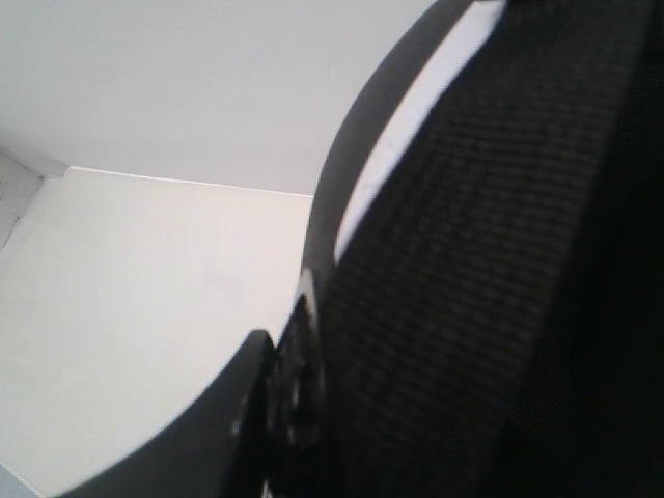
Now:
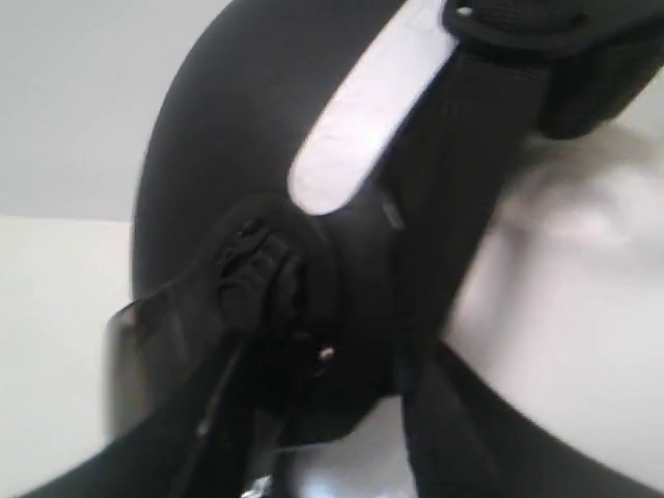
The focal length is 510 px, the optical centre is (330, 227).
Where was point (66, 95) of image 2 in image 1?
[319, 81]
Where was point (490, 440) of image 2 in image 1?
on the gripper
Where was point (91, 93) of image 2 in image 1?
[345, 78]
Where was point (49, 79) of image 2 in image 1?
[303, 64]
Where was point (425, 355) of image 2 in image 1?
on the gripper
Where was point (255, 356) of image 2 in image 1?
on the gripper
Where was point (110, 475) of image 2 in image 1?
on the gripper
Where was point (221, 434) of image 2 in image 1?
on the gripper
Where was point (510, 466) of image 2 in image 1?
on the gripper
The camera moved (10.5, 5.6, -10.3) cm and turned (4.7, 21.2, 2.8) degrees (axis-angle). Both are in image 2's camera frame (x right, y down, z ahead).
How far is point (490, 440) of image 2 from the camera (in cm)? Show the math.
In image 1: it moves with the camera, so can't triangulate
Depth by eye ≈ 7.3 cm
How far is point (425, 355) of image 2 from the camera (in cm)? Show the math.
In image 1: it moves with the camera, so can't triangulate
Depth by eye ≈ 10.0 cm
